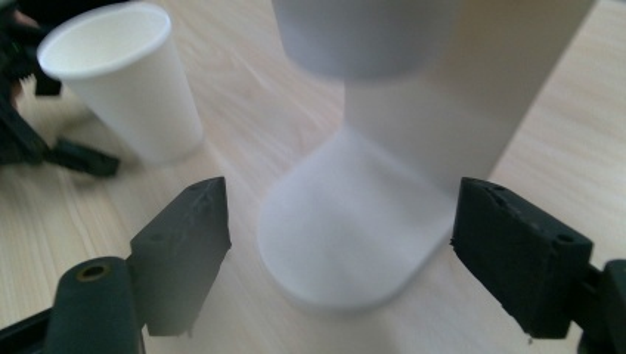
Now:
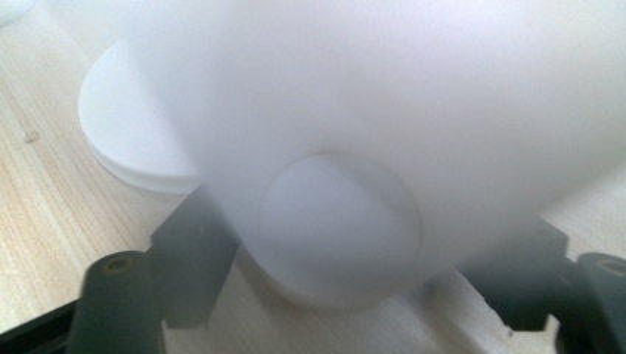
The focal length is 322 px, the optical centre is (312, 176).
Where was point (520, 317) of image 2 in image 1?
on the gripper
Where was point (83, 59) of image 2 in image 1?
[244, 188]
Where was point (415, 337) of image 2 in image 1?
out of view
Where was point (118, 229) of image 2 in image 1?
[296, 333]
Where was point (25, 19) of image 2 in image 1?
[199, 153]
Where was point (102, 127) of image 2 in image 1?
[276, 254]
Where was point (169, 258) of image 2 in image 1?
on the gripper
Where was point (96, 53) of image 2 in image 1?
[252, 183]
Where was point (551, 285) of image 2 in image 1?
on the gripper
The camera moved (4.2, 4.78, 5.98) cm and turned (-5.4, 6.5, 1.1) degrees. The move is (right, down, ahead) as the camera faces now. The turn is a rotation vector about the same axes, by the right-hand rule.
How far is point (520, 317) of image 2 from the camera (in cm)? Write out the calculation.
Match in image 1: it moves with the camera, so can't triangulate
Estimated depth ≈ 7.0 cm
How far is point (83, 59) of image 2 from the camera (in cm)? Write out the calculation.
Match in image 1: (244, 188)
Lens distortion: small
Without the rotation = (244, 188) rotated by (5.4, -6.5, -1.1) degrees = (205, 159)
Parallax in x = 205 - 83 = 122 px
Pixels from centre = 205 - 312 = -107 px
Depth = (focal length * move right - pixels from centre * move ahead) / parallax = (322 * 4.2 - (-107) * 5.98) / 122 = (1352.4 - (-639.86)) / 122 = 1992.26 / 122 = 16.3 cm
